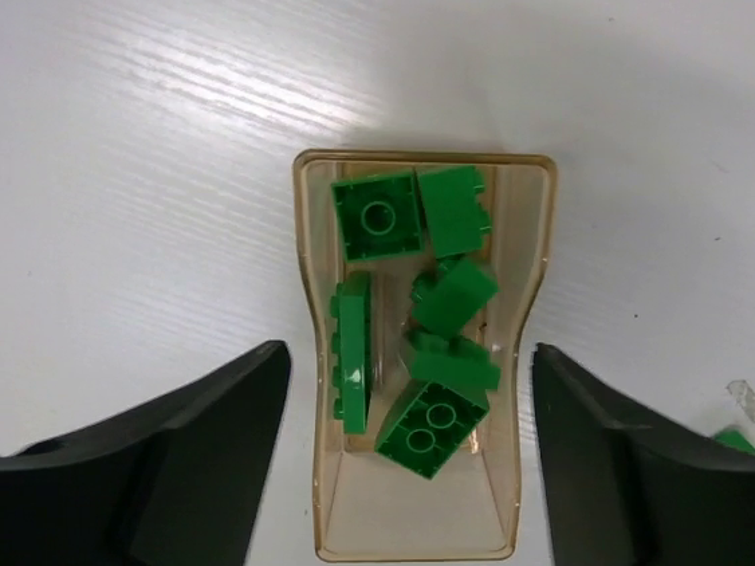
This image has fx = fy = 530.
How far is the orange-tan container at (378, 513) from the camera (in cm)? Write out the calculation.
Real size ≈ 16.3 cm
Edge pixels: (425, 153), (425, 559)
Size in the image = 559 − 153 = 406 px
Depth = focal length × real size / size in the image = 530 × 16.3 / 406 = 21.3 cm
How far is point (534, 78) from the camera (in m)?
0.210
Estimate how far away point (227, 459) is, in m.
0.108
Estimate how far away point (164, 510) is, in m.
0.084
